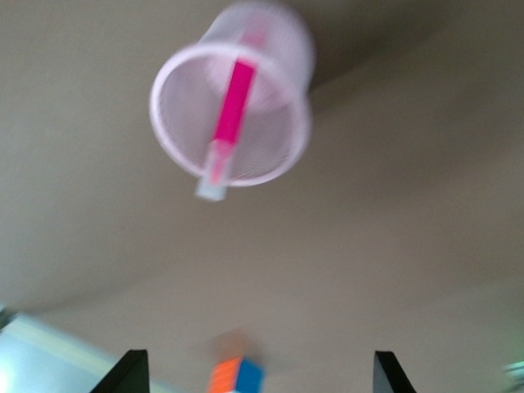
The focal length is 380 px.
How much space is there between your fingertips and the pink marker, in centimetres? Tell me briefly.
15.4cm in a straight line.
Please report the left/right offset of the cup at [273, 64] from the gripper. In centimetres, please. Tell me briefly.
0.3cm right, roughly.
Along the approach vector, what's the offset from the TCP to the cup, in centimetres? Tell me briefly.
4.8cm or so.
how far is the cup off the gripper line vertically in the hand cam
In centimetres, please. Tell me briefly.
Looks like 13.8cm up.
